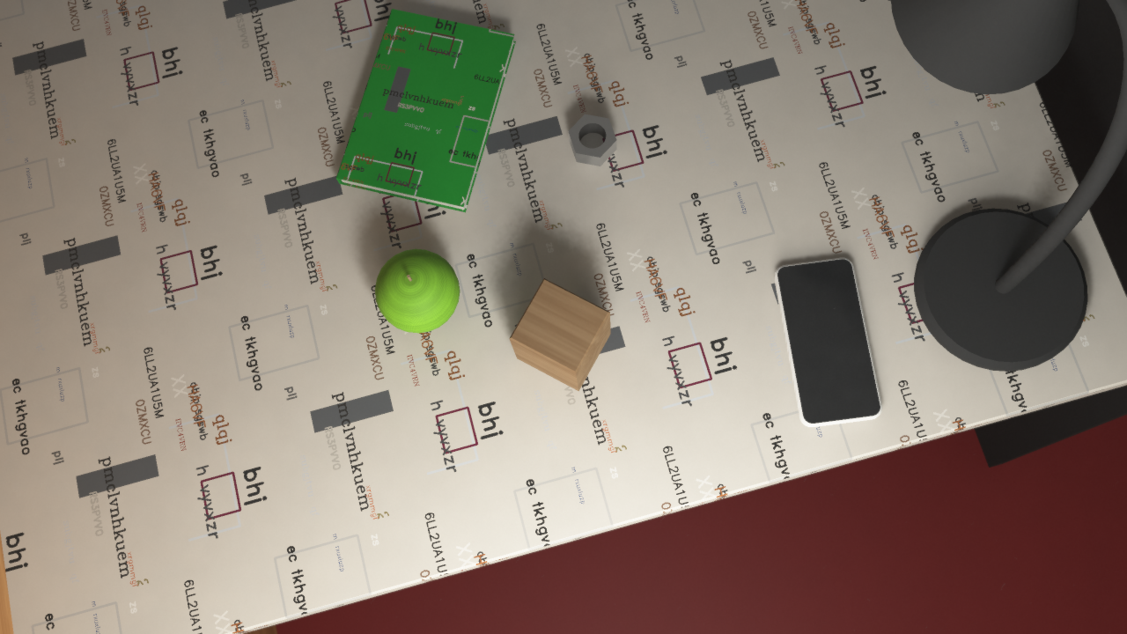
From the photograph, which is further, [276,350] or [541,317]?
[276,350]

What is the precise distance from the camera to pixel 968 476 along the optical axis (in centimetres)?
162.8

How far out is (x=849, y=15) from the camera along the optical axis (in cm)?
102.8

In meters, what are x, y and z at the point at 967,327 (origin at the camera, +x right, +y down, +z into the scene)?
(0.338, 0.008, 0.928)

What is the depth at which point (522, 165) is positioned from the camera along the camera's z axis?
3.295 feet

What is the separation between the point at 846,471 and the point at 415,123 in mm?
934

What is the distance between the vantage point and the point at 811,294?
95.2 cm

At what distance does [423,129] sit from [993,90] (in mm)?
491

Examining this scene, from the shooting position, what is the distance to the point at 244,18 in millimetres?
1057

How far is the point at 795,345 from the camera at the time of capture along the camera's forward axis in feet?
3.086

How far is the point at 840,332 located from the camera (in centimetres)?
94.2

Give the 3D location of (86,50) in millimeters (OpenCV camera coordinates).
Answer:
(-455, -254, 1056)

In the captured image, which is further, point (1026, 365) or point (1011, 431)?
point (1011, 431)

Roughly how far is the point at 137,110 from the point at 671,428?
22.71 inches

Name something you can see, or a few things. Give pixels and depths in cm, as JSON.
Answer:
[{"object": "nut", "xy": [592, 127], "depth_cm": 99.8}, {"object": "phone", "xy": [827, 342], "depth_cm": 94.0}]

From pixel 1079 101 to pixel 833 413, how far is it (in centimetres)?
45.9

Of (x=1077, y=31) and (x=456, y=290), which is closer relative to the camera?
(x=456, y=290)

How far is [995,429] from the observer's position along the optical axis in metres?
1.566
